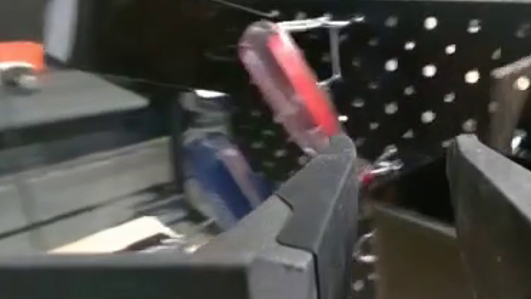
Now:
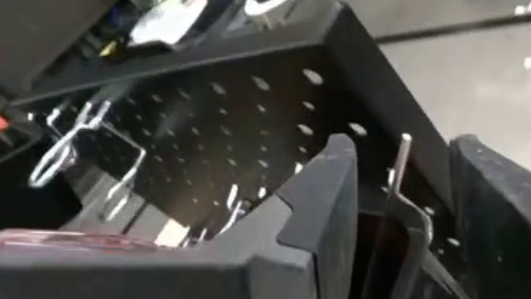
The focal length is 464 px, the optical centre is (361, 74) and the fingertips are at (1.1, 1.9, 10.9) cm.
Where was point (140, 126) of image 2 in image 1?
[359, 55]
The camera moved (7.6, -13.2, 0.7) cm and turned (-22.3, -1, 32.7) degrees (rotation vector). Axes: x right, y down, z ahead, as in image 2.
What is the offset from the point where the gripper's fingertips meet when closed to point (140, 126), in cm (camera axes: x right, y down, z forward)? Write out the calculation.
In image 1: (359, 55)
Lens distortion: small
Without the rotation = (359, 55) rotated by (22.3, 1, -32.7) degrees = (302, -126)
Parallax in y = -126 - 126 = -252 px
Pixels from centre = -126 - 74 = -200 px
Depth = (focal length * move down - pixels from centre * move ahead) / parallax = (464 * (-13.2) - (-200) * 0.7) / (-252) = (-6124.8 - (-140)) / (-252) = -5984.8 / (-252) = 23.7 cm
Right of the camera = (x - centre x) * depth / focal length = (140 - 361) * 23.7 / 464 = -11.3 cm
Down from the camera = (y - centre y) * depth / focal length = (126 - 74) * 23.7 / 464 = 2.7 cm
From the fingertips = (right, down, depth) - fingertips = (-11.3, 2.7, 23.7) - (1.1, 1.9, 10.9) = (-12.4, 0.8, 12.8) cm
If I closed now, would that point be between the fingertips? no
